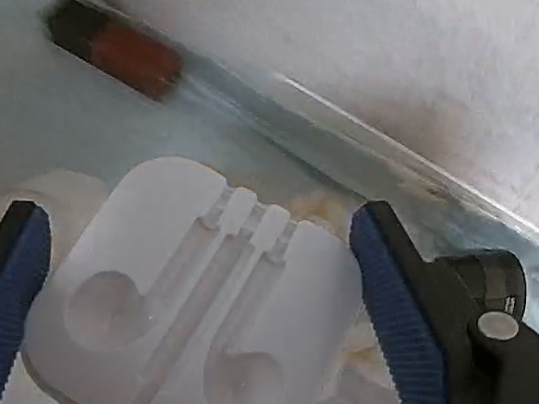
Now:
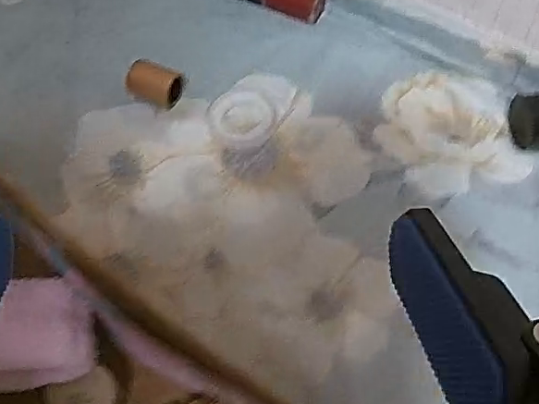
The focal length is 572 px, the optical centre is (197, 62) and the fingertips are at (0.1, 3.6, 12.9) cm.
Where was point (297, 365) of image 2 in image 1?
out of view
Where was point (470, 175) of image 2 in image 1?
[342, 369]
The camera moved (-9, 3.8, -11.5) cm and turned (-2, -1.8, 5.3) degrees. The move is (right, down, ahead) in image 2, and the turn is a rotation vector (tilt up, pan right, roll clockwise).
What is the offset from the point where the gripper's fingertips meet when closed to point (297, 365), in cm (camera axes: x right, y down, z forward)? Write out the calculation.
Match in image 1: out of view, so can't triangulate
Depth ≈ 25.4 cm
Right of the camera ≈ 5.0 cm
Down from the camera ≈ 15.2 cm
Offset = (right, down, depth) - fingertips = (5.0, 15.2, 25.4) - (0.1, 3.6, 12.9) = (4.9, 11.6, 12.5) cm
Is that point where the fingertips would close? no
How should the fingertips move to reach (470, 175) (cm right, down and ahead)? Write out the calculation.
Match in image 1: (342, 369)
Lens distortion: too large to triangulate
Depth ≈ 30.5 cm
Right of the camera ≈ 16.1 cm
Down from the camera ≈ 6.7 cm
Offset = (right, down, depth) - fingertips = (16.1, 6.7, 30.5) - (0.1, 3.6, 12.9) = (16.0, 3.1, 17.6) cm
Is that point where the fingertips would close? no
